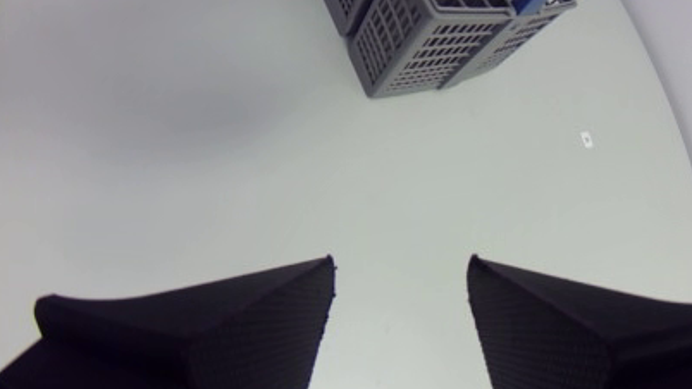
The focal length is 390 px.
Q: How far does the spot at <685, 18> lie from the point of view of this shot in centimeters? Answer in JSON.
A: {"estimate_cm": 38.4}
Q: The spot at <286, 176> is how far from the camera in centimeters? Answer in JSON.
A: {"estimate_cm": 27.5}
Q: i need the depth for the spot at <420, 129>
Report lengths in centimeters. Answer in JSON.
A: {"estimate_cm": 31.1}
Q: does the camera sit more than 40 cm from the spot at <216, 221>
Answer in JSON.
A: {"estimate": false}
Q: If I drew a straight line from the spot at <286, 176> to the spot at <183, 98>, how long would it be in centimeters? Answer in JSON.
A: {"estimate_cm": 9.8}
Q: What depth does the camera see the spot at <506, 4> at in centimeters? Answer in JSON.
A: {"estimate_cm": 20.8}
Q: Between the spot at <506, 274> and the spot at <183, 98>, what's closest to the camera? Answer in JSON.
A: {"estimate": "spot at <506, 274>"}
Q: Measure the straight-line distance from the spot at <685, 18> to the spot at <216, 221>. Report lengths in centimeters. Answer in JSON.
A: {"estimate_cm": 67.9}
